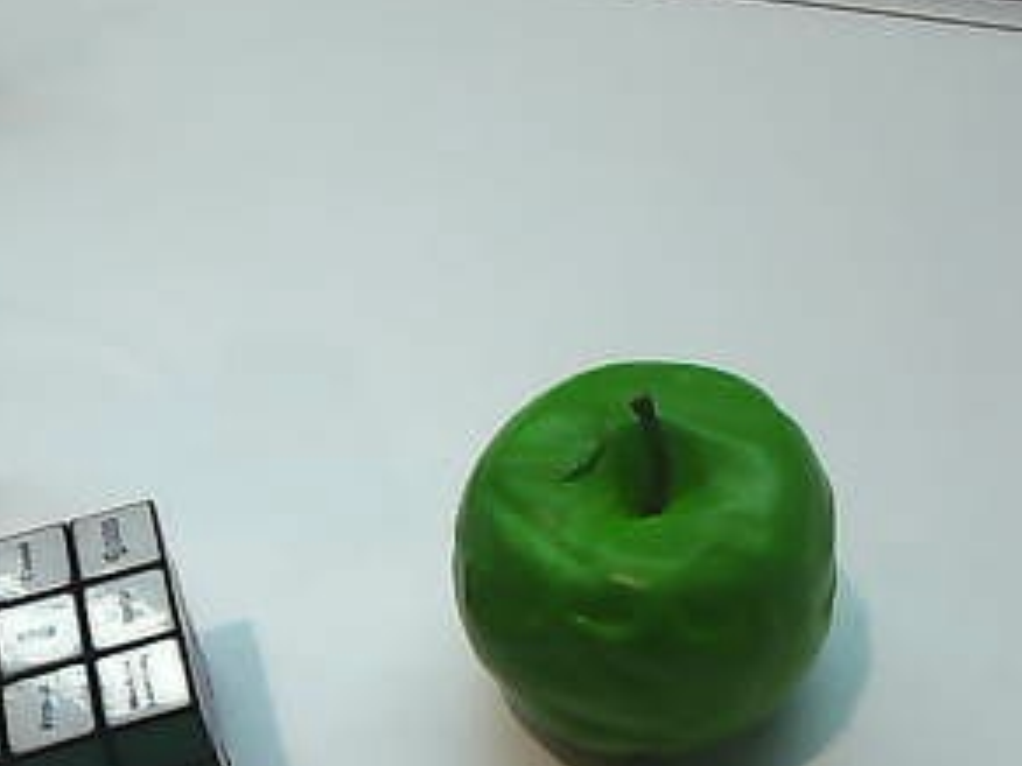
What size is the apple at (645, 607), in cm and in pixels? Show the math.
Physical size ≈ 8.2 cm
Opposite edges: (645, 362), (645, 757)
Size in the image = 757 - 362 = 395 px
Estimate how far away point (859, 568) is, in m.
0.376
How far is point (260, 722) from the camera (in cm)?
37.1
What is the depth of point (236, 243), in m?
0.478
